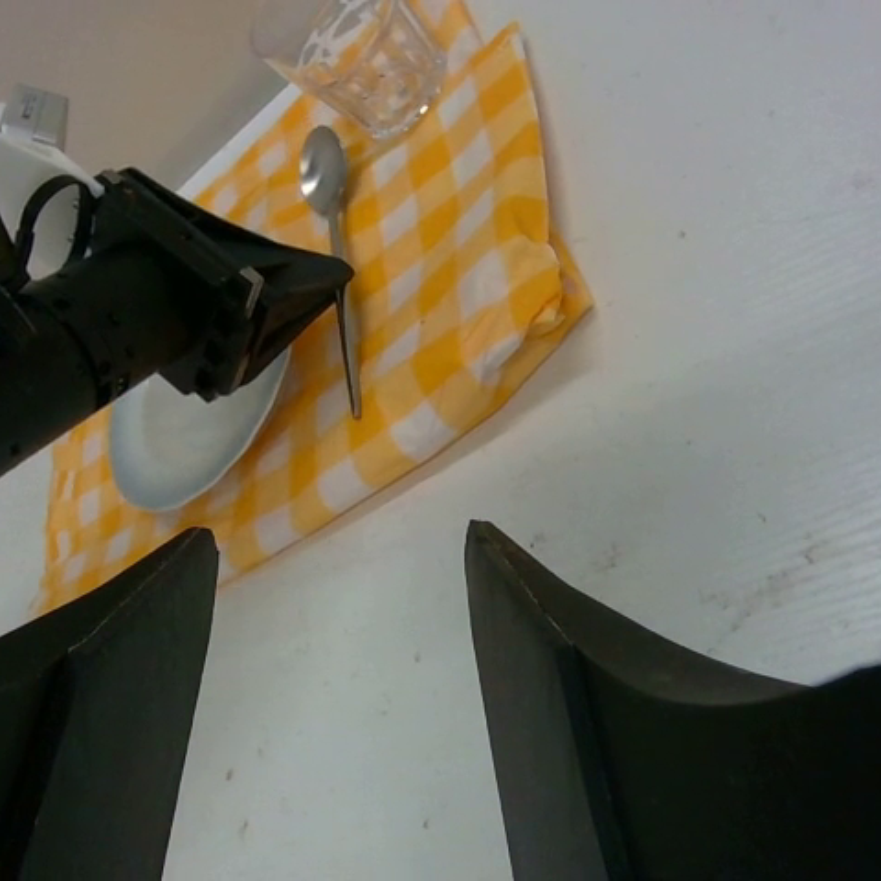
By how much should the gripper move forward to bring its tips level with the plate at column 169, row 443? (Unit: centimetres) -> 21.4 centimetres more.
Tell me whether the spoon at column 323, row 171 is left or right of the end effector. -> The answer is left.
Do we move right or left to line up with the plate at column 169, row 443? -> It's left for the plate at column 169, row 443.
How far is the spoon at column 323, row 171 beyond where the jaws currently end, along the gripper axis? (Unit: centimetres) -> The spoon at column 323, row 171 is 32.1 centimetres ahead.
